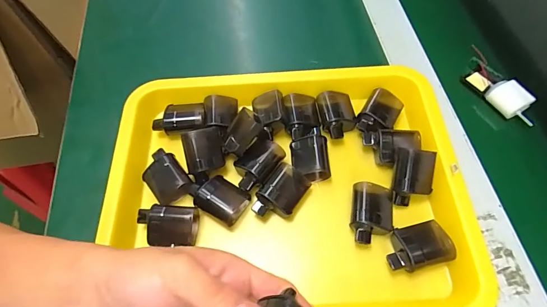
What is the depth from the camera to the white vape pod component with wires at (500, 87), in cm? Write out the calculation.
Opposite edges: (472, 44), (532, 126)
True size across the view ≈ 11.8 cm
Size in the image = sqrt((532 - 472)^2 + (126 - 44)^2) = 102 px
Focal length ≈ 350 px
Distance = focal length * true size / size in the image = 350 * 11.8 / 102 = 40.5 cm
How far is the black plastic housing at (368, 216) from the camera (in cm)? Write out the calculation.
Opposite edges: (368, 181), (368, 244)
True size across the view ≈ 5.8 cm
Size in the image = 244 - 181 = 63 px
Distance = focal length * true size / size in the image = 350 * 5.8 / 63 = 32.2 cm
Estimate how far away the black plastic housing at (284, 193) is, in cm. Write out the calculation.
Opposite edges: (294, 167), (261, 216)
True size across the view ≈ 5.7 cm
Size in the image = sqrt((294 - 261)^2 + (216 - 167)^2) = 59 px
Distance = focal length * true size / size in the image = 350 * 5.7 / 59 = 33.8 cm
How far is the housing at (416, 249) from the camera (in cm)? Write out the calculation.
Opposite edges: (386, 259), (452, 240)
True size across the view ≈ 6.0 cm
Size in the image = sqrt((452 - 386)^2 + (259 - 240)^2) = 69 px
Distance = focal length * true size / size in the image = 350 * 6.0 / 69 = 30.4 cm
